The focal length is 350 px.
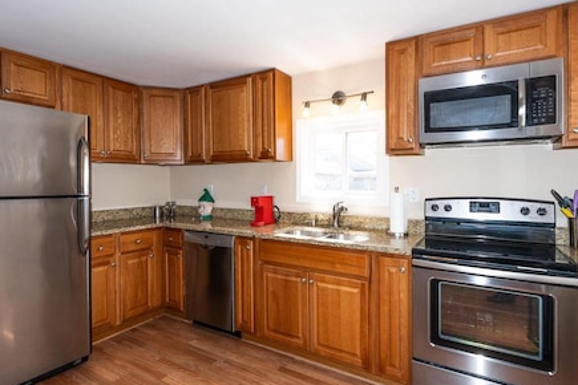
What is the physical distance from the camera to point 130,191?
3.79 m

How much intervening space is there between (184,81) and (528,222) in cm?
308

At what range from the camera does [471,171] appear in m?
2.57

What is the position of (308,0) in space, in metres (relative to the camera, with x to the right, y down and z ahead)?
(0.10, -1.05, 2.05)

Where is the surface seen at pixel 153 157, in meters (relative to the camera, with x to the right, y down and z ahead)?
(-1.38, -0.35, 3.59)

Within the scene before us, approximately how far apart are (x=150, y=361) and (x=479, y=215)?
258 cm

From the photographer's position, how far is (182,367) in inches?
97.2

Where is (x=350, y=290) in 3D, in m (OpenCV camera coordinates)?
(0.41, 0.67, 2.38)

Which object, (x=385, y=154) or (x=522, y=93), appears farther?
(x=385, y=154)

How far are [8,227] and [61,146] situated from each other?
610 mm

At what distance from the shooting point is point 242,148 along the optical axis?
3.26 meters

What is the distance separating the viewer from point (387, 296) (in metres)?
2.22

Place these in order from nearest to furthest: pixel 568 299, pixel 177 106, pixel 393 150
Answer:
1. pixel 568 299
2. pixel 393 150
3. pixel 177 106

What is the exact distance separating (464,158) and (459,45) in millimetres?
746

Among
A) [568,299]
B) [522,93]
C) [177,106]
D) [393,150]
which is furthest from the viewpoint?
[177,106]

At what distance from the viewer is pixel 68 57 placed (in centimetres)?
282

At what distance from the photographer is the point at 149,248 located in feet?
10.7

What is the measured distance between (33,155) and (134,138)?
1.36 m

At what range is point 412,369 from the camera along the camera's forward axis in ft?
6.84

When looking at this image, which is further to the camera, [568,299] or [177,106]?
[177,106]

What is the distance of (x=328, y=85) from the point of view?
126 inches

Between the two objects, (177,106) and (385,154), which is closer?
(385,154)

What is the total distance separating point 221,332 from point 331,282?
1237 mm
